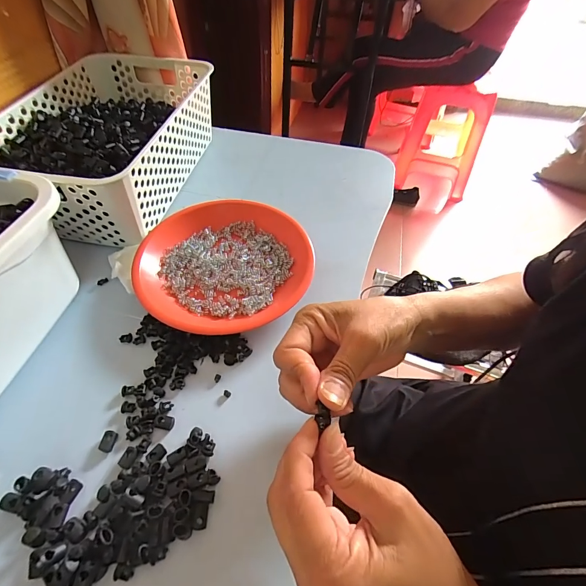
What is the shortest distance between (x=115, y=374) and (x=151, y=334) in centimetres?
4.9

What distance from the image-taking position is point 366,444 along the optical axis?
44.5 centimetres

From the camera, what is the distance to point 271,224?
42.7 centimetres

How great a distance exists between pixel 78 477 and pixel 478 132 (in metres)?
1.555

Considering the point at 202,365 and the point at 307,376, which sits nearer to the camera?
the point at 307,376

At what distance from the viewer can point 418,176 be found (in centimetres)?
149.3

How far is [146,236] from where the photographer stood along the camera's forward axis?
39.8 cm

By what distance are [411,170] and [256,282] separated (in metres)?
1.367

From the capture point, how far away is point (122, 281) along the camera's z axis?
1.243ft

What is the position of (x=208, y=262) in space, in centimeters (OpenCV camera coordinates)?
(-9.9, -3.6, 39.5)

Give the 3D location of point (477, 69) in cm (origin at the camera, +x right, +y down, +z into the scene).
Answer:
(63.9, -78.2, 118.3)

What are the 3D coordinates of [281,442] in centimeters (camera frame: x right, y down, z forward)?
(-1.1, 12.1, 28.9)

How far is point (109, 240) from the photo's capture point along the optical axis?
398mm

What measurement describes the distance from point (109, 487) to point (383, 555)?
0.194 metres

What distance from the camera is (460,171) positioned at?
1432 mm

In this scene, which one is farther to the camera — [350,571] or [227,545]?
[227,545]

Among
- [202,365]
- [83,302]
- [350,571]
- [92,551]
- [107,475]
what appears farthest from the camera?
[83,302]

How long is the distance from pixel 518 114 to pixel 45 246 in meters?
2.343

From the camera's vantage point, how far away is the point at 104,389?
30.9 centimetres

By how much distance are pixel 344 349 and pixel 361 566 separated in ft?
0.370

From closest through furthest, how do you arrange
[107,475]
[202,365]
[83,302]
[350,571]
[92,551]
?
[350,571] → [92,551] → [107,475] → [202,365] → [83,302]

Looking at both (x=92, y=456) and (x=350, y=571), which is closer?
(x=350, y=571)

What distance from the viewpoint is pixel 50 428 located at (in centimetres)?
28.3
